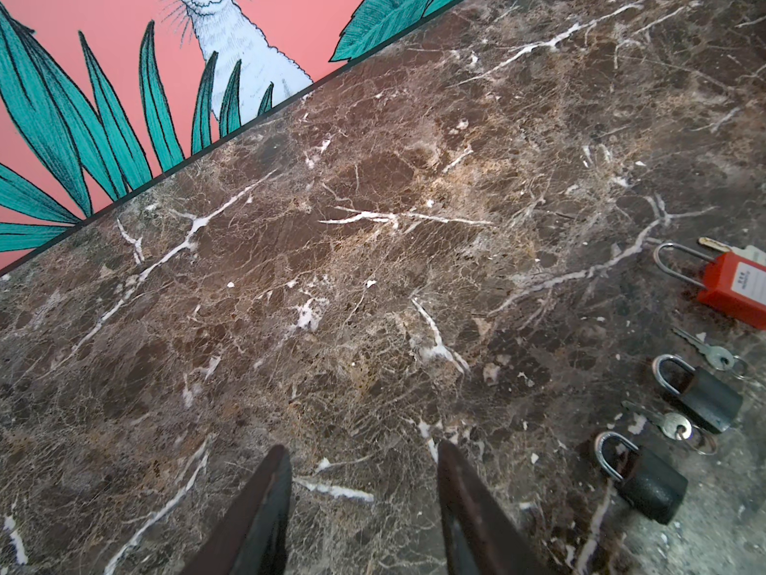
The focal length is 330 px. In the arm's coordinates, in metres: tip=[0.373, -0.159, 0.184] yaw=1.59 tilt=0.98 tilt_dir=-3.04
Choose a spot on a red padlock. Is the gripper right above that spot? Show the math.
Red padlock: at (746, 290)
Going straight down, the gripper lands at: (384, 466)
Offset right in the picture ≈ 0.277 m
Offset up in the picture ≈ 0.103 m
Picture right, in the arm's axes = (cos(yaw), sin(yaw)) = (cos(1.59), sin(1.59)) = (-0.019, 1.000)
Picture up, in the arm's axes = (-sin(yaw), cos(yaw)) = (-1.000, -0.019)
Move = offset right × picture right + offset up × picture up = 0.277 × (-0.019, 1.000) + 0.103 × (-1.000, -0.019) = (-0.108, 0.275) m
New position = tip + move = (0.373, -0.159) + (-0.108, 0.275) = (0.265, 0.116) m
Distance to move = √((-0.108)² + 0.275²) = 0.295 m
Lined up (within 0.02 m)? 0.295 ≥ 0.02, so no
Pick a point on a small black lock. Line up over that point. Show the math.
Small black lock: at (710, 402)
Going straight down, the gripper lands at: (384, 466)
Offset right in the picture ≈ 0.226 m
Offset up in the picture ≈ 0.032 m
Picture right, in the arm's axes = (cos(yaw), sin(yaw)) = (cos(1.59), sin(1.59)) = (-0.019, 1.000)
Picture up, in the arm's axes = (-sin(yaw), cos(yaw)) = (-1.000, -0.019)
Move = offset right × picture right + offset up × picture up = 0.226 × (-0.019, 1.000) + 0.032 × (-1.000, -0.019) = (-0.036, 0.225) m
New position = tip + move = (0.373, -0.159) + (-0.036, 0.225) = (0.337, 0.066) m
Distance to move = √((-0.036)² + 0.225²) = 0.228 m
Lined up before moving (within 0.02 m)? 0.228 ≥ 0.02, so no
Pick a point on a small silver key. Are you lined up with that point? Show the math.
Small silver key: at (717, 355)
Going straight down, the gripper lands at: (384, 466)
Offset right in the picture ≈ 0.252 m
Offset up in the picture ≈ 0.064 m
Picture right, in the arm's axes = (cos(yaw), sin(yaw)) = (cos(1.59), sin(1.59)) = (-0.019, 1.000)
Picture up, in the arm's axes = (-sin(yaw), cos(yaw)) = (-1.000, -0.019)
Move = offset right × picture right + offset up × picture up = 0.252 × (-0.019, 1.000) + 0.064 × (-1.000, -0.019) = (-0.069, 0.251) m
New position = tip + move = (0.373, -0.159) + (-0.069, 0.251) = (0.304, 0.092) m
Distance to move = √((-0.069)² + 0.251²) = 0.260 m
Lined up (within 0.02 m)? 0.260 ≥ 0.02, so no
